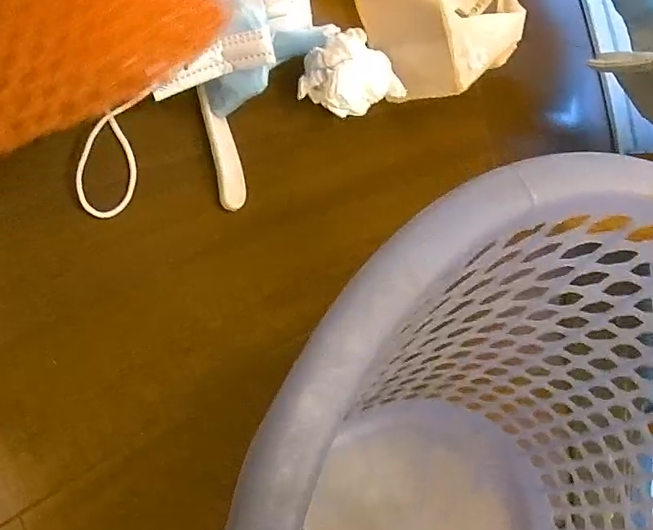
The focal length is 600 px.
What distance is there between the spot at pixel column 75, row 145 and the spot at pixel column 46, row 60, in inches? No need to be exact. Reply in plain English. A string stretched from the spot at pixel column 75, row 145 to the spot at pixel column 46, row 60 would measure 3 in.
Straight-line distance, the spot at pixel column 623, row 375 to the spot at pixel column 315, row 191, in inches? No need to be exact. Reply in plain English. Straight-line distance, the spot at pixel column 623, row 375 to the spot at pixel column 315, row 191: 7 in.
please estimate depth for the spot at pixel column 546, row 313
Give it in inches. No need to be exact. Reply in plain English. The spot at pixel column 546, row 313 has a depth from the camera of 8 in.
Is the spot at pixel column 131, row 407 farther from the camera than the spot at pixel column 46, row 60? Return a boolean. True
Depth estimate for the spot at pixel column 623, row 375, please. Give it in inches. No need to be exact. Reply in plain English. Looking through the camera, the spot at pixel column 623, row 375 is about 8 in away.
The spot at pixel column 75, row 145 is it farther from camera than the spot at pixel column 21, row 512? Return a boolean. True
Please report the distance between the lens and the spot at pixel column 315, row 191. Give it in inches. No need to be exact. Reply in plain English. Relative to the camera, the spot at pixel column 315, row 191 sits at a depth of 12 in.
